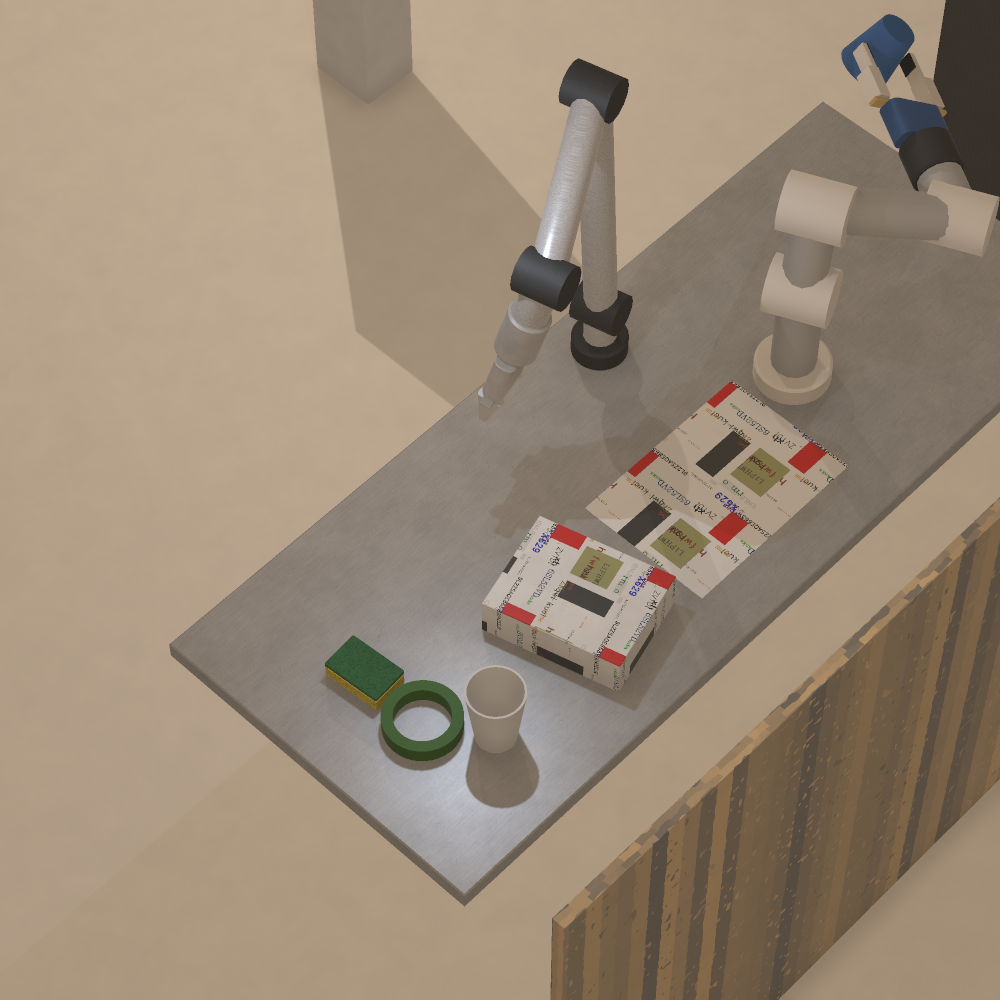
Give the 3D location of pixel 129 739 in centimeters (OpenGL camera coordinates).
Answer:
(-56.6, -36.6, -497.0)

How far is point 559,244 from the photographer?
13.010 feet

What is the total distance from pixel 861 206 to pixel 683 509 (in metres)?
0.470

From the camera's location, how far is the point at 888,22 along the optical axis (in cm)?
441.6

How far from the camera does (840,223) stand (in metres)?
4.197

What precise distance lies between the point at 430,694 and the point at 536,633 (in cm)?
15.7

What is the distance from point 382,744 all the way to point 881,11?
223.9 cm

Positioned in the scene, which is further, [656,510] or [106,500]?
[106,500]

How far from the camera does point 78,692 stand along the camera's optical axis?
197.59 inches

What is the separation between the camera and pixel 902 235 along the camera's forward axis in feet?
13.990

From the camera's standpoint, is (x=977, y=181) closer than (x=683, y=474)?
No

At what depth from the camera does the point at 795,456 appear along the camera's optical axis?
173.16 inches

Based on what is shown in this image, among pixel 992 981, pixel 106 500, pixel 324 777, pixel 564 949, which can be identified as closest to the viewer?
pixel 564 949

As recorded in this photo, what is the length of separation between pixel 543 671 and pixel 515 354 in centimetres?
43.0

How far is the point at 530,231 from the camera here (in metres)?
5.549

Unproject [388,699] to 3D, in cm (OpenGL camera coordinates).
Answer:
(-14.2, -25.5, -415.0)

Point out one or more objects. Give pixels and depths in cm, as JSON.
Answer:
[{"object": "box", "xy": [578, 603], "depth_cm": 418.7}]

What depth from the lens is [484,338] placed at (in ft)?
17.769
